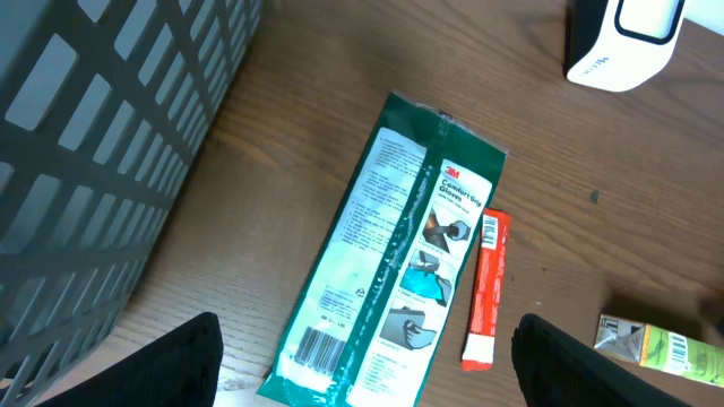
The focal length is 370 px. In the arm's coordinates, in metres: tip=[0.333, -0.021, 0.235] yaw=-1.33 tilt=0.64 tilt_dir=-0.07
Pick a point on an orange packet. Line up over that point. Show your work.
Orange packet: pixel (496, 219)
Spot straight below the gripper: (301, 281)
Error right in the image ~ 0.191 m
Error up in the image ~ 0.061 m
Image right, in the arm's axes = (cos(yaw), sin(yaw)) = (cos(-1.33), sin(-1.33)) = (0.238, -0.971)
Image up, in the arm's axes = (-sin(yaw), cos(yaw)) = (0.971, 0.238)
Move = error right * image right + error up * image up = 0.191 * (0.238, -0.971) + 0.061 * (0.971, 0.238) = (0.105, -0.171) m
Target = tip + move = (0.333, -0.021) + (0.105, -0.171) = (0.438, -0.192) m
Distance to move = sqrt(0.105**2 + (-0.171)**2) = 0.201 m
Already lined up (within 0.02 m)? 0.201 >= 0.02, so no
